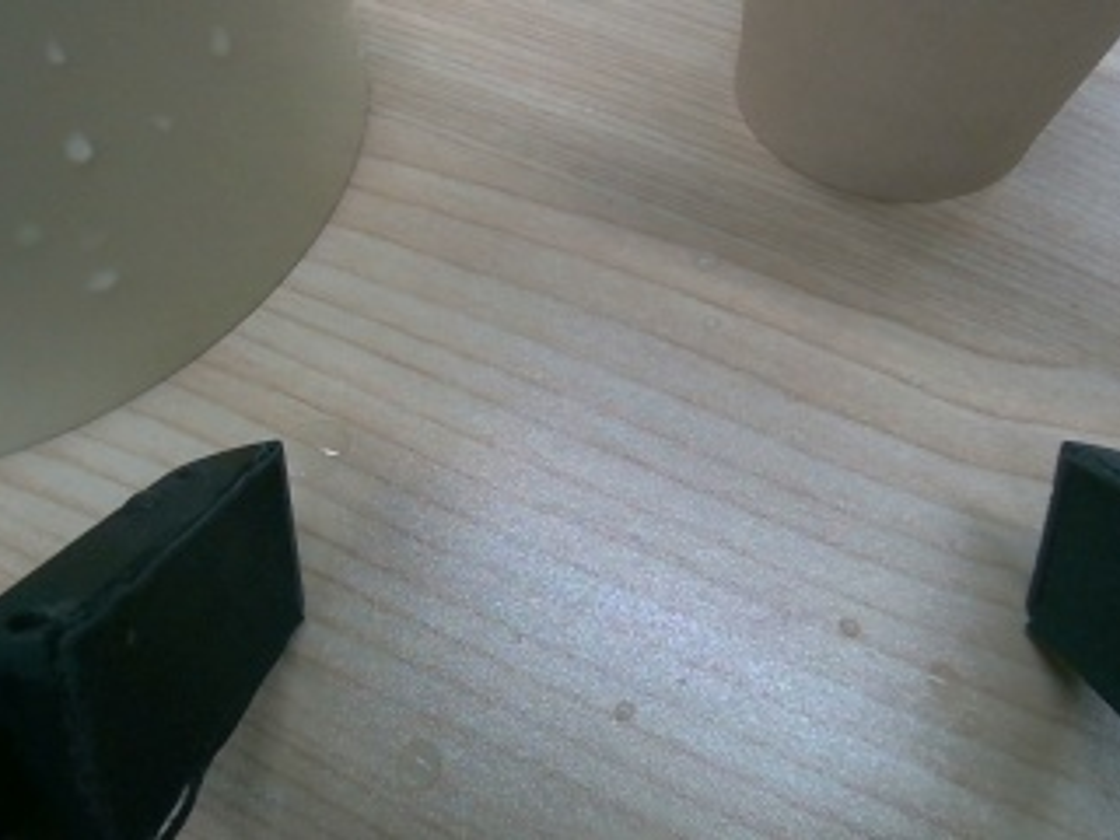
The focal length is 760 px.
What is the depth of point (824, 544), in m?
0.101
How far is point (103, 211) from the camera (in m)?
0.087
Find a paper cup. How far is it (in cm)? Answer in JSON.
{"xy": [915, 89], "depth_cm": 10.5}
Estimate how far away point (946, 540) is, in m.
0.101
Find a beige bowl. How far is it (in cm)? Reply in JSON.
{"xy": [68, 211], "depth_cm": 8.3}
